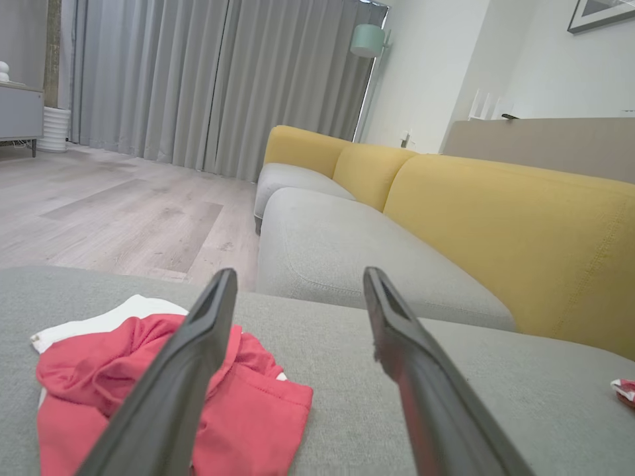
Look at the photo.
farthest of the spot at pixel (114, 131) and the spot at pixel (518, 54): spot at pixel (114, 131)
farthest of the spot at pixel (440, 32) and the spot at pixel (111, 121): spot at pixel (111, 121)
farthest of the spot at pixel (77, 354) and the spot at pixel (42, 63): spot at pixel (42, 63)
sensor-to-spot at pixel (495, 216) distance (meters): 1.0
